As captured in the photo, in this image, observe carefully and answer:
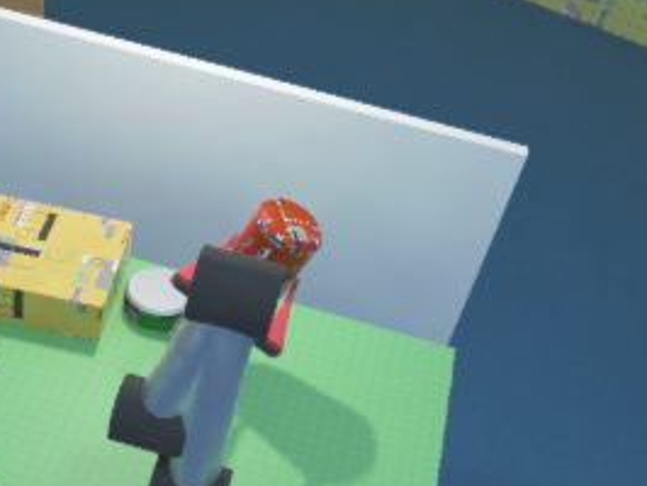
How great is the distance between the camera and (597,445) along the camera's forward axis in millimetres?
2156

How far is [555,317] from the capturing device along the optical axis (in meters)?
2.457

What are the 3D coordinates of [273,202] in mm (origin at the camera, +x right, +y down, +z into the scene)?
(-53, -42, 1138)

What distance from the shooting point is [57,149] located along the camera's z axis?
1.443 metres

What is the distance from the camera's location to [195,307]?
80.7 centimetres

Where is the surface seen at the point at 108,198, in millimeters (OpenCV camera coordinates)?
(-299, -64, 1475)

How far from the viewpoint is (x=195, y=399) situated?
853 millimetres

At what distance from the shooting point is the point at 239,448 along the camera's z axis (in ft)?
3.739

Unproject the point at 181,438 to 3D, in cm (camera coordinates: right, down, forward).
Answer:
(-11.8, 16.2, 87.0)

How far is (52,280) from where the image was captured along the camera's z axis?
1202 millimetres

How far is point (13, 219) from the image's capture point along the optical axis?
1.273 m

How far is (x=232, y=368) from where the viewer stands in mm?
838
